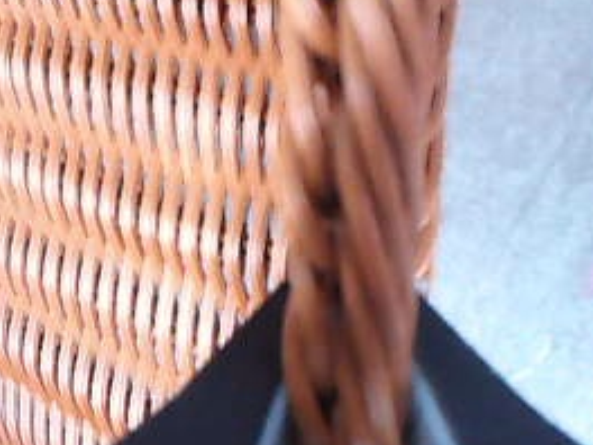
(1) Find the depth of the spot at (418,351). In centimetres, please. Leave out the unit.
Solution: 11.0
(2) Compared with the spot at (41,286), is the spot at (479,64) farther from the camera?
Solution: Yes
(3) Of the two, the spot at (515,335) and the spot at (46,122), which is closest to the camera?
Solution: spot at (46,122)
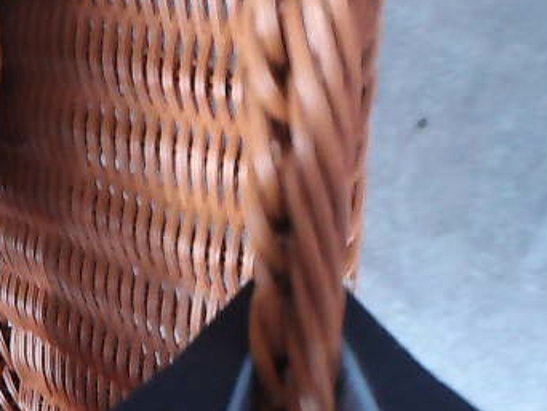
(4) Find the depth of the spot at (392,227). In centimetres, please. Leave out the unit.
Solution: 28.2
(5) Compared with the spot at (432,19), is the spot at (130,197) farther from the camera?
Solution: No
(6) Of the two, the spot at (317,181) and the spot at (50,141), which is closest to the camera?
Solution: spot at (317,181)
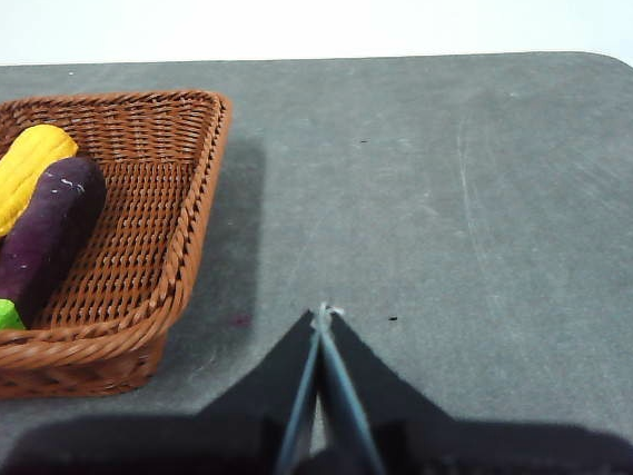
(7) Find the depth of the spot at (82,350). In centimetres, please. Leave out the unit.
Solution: 20.1
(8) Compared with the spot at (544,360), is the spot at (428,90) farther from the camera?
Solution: Yes
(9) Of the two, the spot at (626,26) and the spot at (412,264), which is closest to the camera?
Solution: spot at (412,264)
